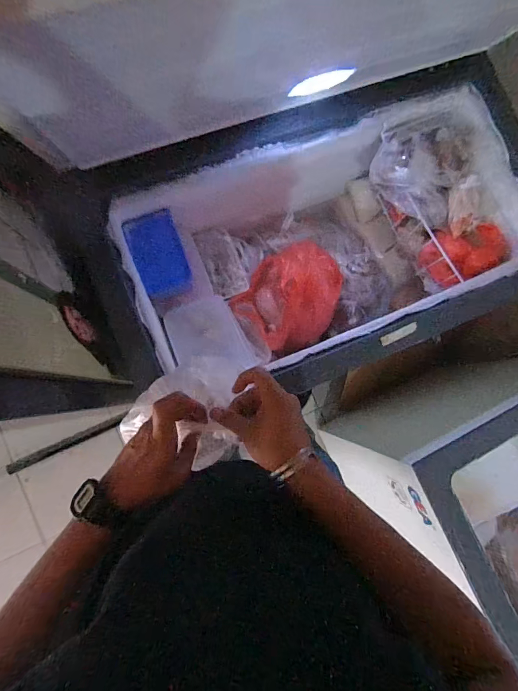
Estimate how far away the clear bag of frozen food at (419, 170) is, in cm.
88.1
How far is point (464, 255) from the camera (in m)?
0.873
